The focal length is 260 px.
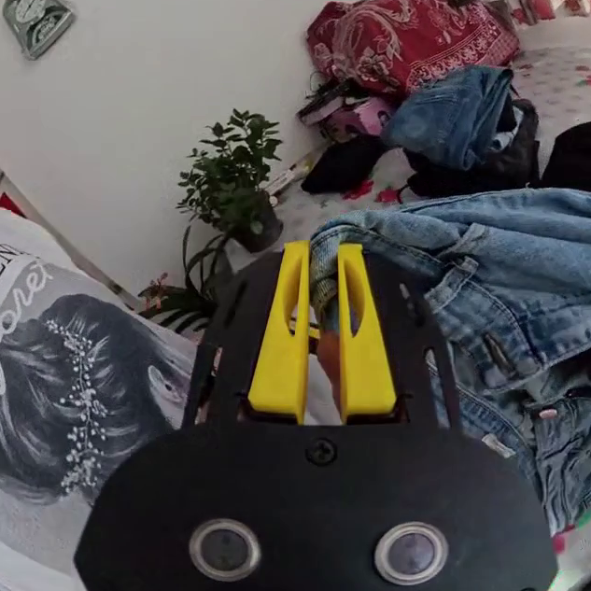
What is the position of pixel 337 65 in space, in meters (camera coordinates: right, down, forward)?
(0.173, -0.989, 0.843)

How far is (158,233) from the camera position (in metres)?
1.094

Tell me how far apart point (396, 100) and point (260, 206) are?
71.0 centimetres

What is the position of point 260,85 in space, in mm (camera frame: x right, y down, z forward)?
(-174, -932, 928)

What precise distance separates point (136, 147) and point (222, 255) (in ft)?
1.985

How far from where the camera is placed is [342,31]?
28.67 inches

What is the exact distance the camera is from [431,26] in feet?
2.027

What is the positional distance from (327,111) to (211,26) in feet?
2.150

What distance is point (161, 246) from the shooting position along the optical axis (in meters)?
1.129

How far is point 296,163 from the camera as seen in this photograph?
1222 mm

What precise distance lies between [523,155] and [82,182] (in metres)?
1.483

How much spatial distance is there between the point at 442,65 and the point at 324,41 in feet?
1.828

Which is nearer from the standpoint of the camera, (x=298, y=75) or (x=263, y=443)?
(x=263, y=443)

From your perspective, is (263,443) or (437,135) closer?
(263,443)

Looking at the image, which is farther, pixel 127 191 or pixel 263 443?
pixel 127 191

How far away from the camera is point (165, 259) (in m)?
1.172

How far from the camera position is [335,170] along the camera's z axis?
3.026 feet

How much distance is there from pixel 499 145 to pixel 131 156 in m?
1.254

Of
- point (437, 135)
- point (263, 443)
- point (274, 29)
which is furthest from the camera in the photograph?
point (274, 29)

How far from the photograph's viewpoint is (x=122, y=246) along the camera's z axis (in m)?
1.042

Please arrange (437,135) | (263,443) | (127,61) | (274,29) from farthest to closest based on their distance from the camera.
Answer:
(274,29), (127,61), (437,135), (263,443)

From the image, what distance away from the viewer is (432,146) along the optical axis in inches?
18.89

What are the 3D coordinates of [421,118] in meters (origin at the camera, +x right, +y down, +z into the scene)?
(0.309, -0.423, 0.493)
